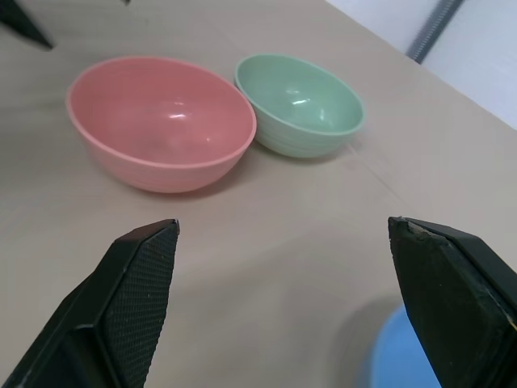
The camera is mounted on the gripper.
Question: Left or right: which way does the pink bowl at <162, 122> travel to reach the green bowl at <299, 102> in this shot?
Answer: Right

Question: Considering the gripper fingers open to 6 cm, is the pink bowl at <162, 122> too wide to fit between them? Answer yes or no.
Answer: Yes

